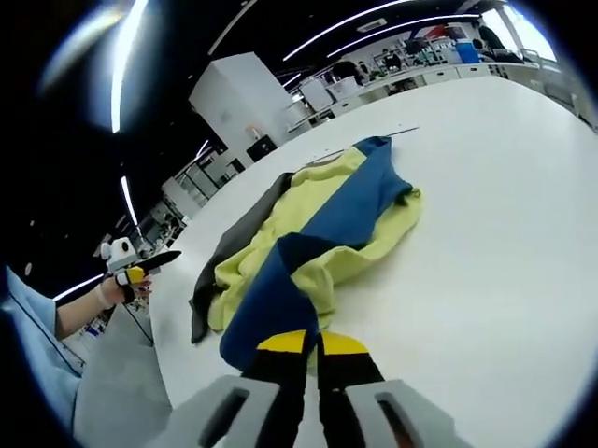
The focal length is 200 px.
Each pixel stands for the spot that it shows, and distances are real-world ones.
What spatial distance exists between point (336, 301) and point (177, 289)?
49.9cm

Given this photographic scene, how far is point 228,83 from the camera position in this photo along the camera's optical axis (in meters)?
2.022

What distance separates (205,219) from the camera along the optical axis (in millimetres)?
896

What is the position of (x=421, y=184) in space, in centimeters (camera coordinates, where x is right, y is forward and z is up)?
(12.5, 18.8, 6.0)

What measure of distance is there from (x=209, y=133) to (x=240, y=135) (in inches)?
34.61

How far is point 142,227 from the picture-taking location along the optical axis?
4.377 meters

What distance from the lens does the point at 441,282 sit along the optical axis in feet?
0.361

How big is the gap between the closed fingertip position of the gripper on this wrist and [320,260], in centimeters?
4.1

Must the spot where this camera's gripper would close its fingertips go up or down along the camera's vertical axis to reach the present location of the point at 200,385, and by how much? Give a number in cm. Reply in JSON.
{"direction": "down", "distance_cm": 12.2}

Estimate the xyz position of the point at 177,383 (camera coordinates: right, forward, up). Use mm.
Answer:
(-198, 182, -216)

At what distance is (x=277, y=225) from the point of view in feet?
0.963

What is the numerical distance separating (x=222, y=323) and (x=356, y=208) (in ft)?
0.650

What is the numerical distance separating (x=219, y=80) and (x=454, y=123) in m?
3.251

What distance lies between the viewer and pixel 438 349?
0.270 ft

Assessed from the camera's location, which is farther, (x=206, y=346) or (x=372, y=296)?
(x=206, y=346)

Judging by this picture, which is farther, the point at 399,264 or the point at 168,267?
the point at 168,267

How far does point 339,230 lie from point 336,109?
2345 millimetres

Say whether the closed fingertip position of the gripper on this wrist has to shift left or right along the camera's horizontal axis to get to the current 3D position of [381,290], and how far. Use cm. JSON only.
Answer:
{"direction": "right", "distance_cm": 4.2}

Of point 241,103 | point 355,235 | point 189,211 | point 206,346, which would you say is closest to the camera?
point 355,235

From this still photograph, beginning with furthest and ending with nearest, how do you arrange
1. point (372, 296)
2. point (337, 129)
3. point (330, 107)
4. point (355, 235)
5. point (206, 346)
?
1. point (330, 107)
2. point (337, 129)
3. point (206, 346)
4. point (355, 235)
5. point (372, 296)

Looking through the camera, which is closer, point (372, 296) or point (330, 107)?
point (372, 296)

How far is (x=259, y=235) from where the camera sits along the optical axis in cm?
29.2

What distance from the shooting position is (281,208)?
332mm

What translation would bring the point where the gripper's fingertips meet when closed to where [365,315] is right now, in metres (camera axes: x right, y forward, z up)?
(0.029, 0.002, 0.001)

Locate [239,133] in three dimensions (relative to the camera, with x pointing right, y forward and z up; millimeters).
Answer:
(-1115, 2669, 1684)

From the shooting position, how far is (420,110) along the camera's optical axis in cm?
34.9

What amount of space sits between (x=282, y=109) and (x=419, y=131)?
3009 millimetres
